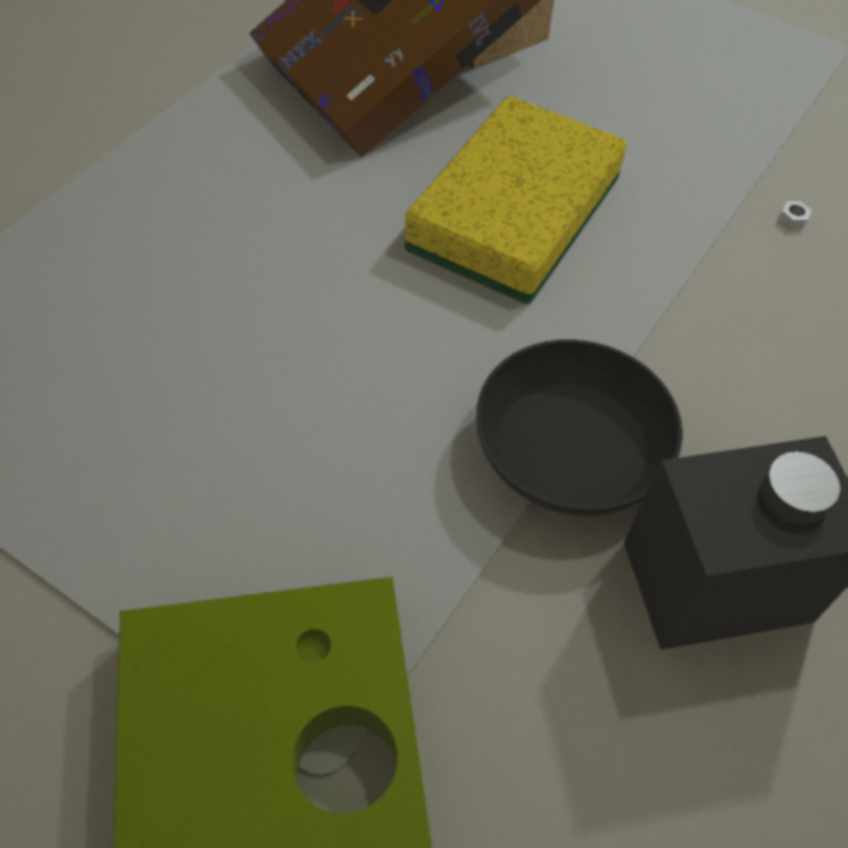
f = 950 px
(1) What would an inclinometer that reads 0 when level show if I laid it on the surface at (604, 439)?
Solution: 0 deg
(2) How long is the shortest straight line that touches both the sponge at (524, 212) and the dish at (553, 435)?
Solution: 4cm
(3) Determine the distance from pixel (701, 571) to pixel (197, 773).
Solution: 17cm
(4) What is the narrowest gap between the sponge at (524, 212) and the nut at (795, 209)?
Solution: 8cm
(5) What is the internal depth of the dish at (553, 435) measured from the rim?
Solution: 2cm
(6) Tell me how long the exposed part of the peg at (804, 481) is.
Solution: 1cm
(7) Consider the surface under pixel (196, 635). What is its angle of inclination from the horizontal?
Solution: 0 deg
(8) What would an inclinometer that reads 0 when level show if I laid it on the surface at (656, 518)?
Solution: 90 deg
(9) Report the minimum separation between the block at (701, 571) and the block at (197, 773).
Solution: 9cm
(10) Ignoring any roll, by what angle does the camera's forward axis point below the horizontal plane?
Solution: 55 deg
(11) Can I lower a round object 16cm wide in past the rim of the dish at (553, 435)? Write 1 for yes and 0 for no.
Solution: 0
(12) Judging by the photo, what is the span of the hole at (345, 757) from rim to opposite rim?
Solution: 3cm
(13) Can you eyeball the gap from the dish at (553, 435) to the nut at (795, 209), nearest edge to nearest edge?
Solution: 14cm
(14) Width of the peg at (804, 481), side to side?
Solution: 2cm
